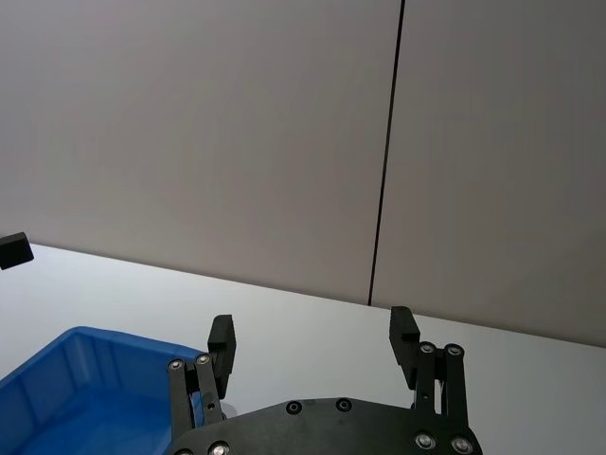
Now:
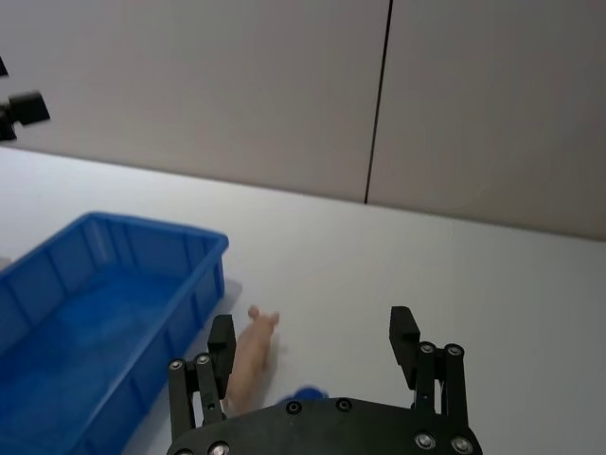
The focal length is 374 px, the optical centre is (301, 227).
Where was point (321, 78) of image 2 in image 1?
[322, 182]
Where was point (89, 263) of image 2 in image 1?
[68, 384]
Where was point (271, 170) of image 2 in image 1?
[271, 268]
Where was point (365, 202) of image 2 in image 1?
[369, 304]
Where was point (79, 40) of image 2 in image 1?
[86, 142]
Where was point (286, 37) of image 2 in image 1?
[287, 144]
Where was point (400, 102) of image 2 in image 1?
[402, 207]
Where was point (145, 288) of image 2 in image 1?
[127, 416]
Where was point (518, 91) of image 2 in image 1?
[521, 199]
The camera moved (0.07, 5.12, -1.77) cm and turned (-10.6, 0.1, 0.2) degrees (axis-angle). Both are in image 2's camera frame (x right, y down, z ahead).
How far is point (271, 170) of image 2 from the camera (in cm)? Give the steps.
Same point in image 1: (271, 268)
Lens distortion: small
With the camera's turn undone = (271, 268) rotated by (10.6, -0.1, -0.2) degrees = (270, 199)
Parallax in y = 199 − 170 = 29 px
Pixels from centre = 199 − 227 = -28 px
Depth = (focal length × move down − pixels from centre × move ahead) / parallax = (374 × 5.12 − (-28) × (-1.77)) / 29 = (1914.88 − 49.56) / 29 = 1865.32 / 29 = 64.3 cm
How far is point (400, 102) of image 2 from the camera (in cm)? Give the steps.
Same point in image 1: (402, 207)
Lens distortion: small
With the camera's turn undone = (402, 207) rotated by (10.6, -0.1, -0.2) degrees = (404, 136)
Parallax in y = 136 − 102 = 34 px
Pixels from centre = 136 − 227 = -91 px
Depth = (focal length × move down − pixels from centre × move ahead) / parallax = (374 × 5.12 − (-91) × (-1.77)) / 34 = (1914.88 − 161.07) / 34 = 1753.81 / 34 = 51.6 cm
